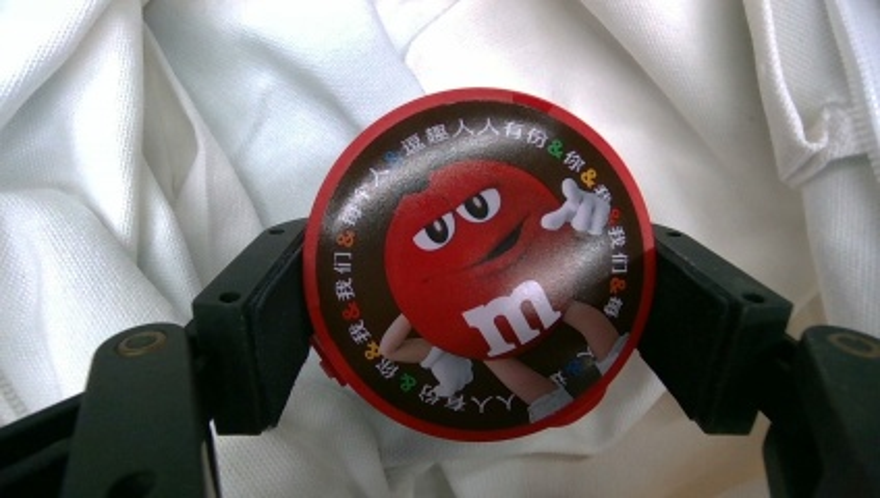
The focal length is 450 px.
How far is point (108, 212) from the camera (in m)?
0.11
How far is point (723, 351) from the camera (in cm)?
7.0
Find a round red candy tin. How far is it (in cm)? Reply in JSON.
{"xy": [478, 254], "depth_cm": 7.1}
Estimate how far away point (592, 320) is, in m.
0.07
